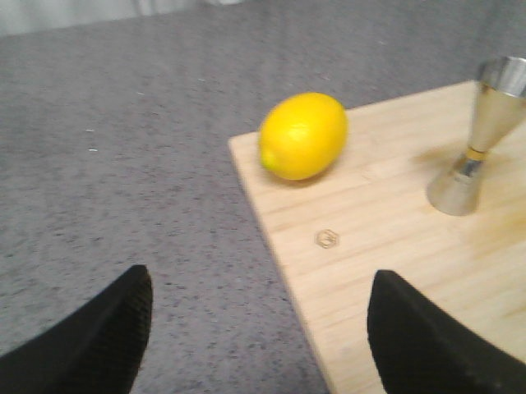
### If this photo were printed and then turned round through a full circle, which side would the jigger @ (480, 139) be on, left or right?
right

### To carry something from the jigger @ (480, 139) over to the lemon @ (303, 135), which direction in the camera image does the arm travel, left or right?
left

